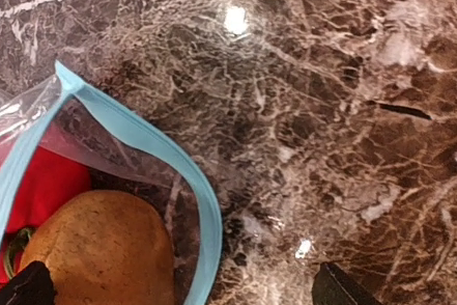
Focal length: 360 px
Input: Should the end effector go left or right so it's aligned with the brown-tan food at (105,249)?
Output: left
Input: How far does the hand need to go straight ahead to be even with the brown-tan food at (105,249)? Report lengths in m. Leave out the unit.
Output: 0.015
